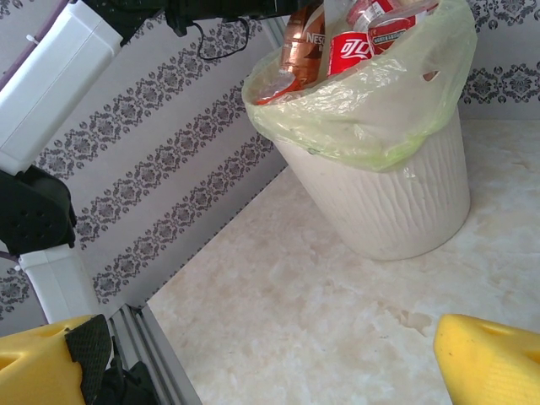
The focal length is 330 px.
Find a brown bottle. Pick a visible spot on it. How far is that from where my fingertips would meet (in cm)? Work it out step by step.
Where the fingertips would meet: at (272, 331), depth ≈ 9.3 cm
Brown bottle: at (305, 33), depth ≈ 39.5 cm
Ahead = object depth - fingertip depth = 39.5 - 9.3 = 30.2 cm
Right of the fingertips ≈ 4.1 cm
Down from the fingertips ≈ -24.2 cm
Straight-line distance = √(ahead² + right² + down²) = √(30.2² + 4.1² + (-24.2)²) = 38.9 cm
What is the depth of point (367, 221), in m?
0.45
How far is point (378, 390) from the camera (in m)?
0.38
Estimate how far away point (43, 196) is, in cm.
34.7
